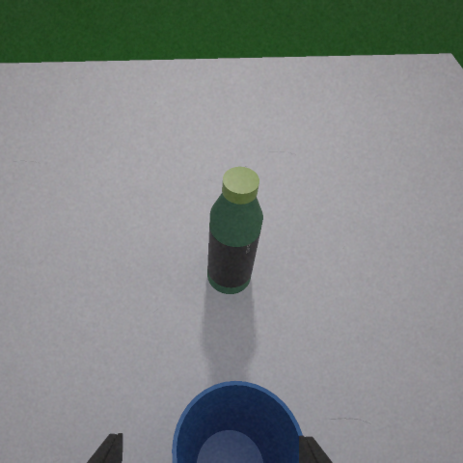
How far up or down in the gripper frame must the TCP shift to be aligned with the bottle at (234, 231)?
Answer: Up: 8.1 centimetres.
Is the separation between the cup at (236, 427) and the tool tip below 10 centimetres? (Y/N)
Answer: N.
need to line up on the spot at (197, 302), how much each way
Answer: Left: 1.5 centimetres, then up: 0.7 centimetres.
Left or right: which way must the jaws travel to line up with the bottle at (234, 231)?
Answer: Right.
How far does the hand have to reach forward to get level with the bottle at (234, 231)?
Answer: 20.5 centimetres.
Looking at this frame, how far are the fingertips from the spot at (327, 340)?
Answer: 29.3 centimetres.
